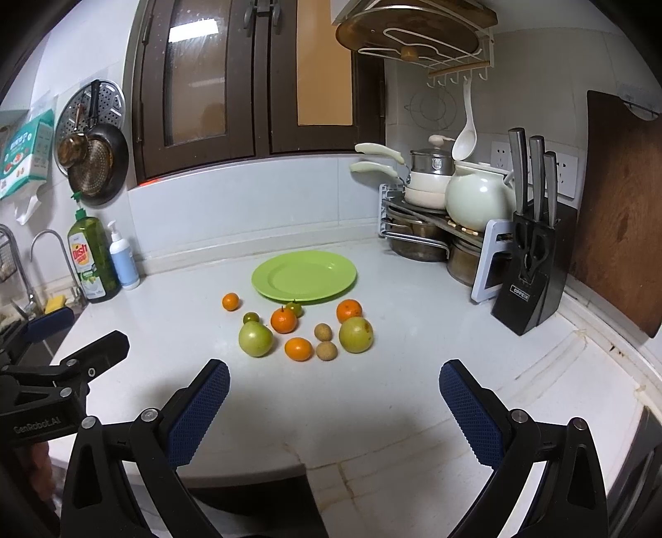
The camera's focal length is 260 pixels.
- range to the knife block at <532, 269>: 31.6 centimetres
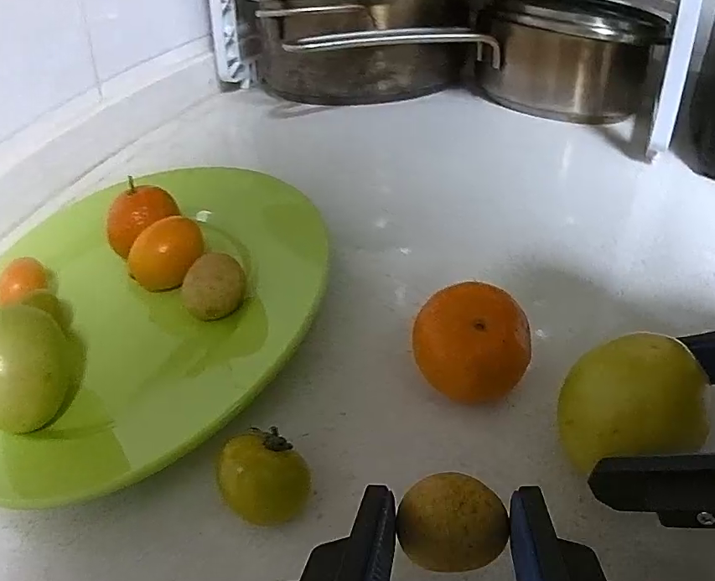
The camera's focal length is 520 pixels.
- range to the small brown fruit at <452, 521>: 10.7 centimetres
